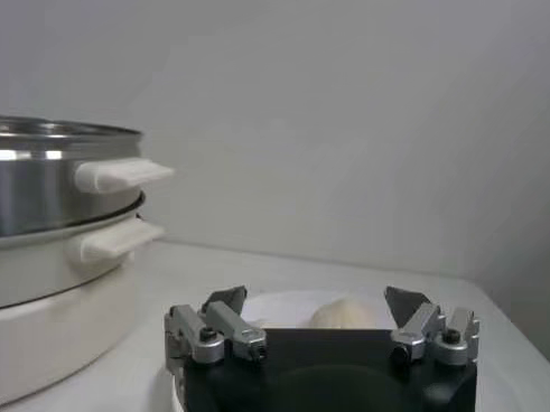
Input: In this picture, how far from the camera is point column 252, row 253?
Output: 0.693 metres
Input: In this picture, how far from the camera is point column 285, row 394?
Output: 0.123 metres
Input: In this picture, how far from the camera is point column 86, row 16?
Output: 0.668 metres
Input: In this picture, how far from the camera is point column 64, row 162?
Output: 0.290 metres
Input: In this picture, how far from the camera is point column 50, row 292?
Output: 0.311 metres
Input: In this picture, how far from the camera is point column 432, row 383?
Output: 0.132 metres
